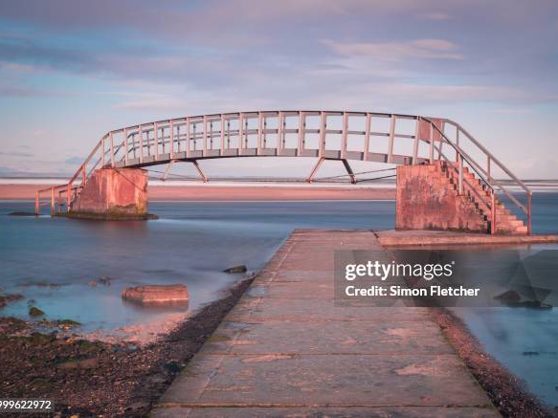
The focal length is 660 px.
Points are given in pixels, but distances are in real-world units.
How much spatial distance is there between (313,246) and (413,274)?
2.62 meters

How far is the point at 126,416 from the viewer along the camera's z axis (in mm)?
4574

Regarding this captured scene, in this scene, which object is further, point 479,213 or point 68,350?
point 479,213

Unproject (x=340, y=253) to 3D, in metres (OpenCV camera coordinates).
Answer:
(1.22, 0.87, 13.11)

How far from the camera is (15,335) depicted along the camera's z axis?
7.98 meters

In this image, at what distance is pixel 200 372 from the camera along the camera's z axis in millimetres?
4858

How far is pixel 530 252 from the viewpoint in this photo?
56.2 feet

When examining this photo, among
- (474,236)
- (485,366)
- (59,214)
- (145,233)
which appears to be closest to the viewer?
(485,366)

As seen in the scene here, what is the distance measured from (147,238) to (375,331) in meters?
18.8

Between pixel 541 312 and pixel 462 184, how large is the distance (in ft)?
31.9

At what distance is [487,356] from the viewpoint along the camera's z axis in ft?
23.6

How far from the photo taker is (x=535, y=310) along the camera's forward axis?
9830 millimetres

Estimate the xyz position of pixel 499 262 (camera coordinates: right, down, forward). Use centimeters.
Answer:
(506, 123, 1515)

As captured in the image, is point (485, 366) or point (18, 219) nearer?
point (485, 366)

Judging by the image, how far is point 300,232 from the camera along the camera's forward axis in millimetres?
19389

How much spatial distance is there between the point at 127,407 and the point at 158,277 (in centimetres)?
1000

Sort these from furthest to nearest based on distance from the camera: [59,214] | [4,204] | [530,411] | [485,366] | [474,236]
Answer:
1. [4,204]
2. [59,214]
3. [474,236]
4. [485,366]
5. [530,411]

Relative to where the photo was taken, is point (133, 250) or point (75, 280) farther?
point (133, 250)

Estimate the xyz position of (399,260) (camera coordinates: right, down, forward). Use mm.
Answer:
(2689, 1152, 14709)

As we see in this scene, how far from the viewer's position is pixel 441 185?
1939 centimetres

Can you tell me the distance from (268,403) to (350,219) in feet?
132

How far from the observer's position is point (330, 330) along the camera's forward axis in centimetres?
623

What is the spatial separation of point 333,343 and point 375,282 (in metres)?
3.75
